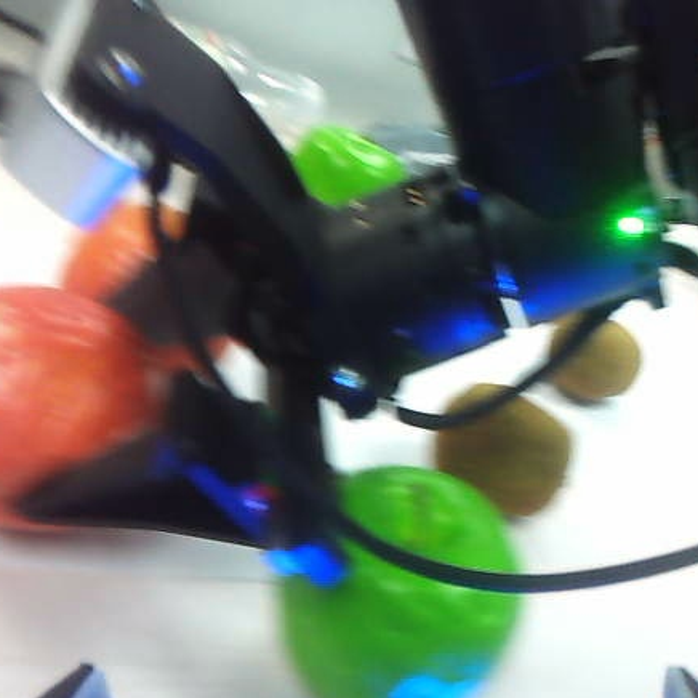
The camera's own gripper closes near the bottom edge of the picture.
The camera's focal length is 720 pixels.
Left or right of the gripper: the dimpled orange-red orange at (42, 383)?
left
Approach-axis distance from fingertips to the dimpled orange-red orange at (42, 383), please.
12.0 cm
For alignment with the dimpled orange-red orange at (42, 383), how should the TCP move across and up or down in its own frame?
left 11.1 cm and down 2.3 cm
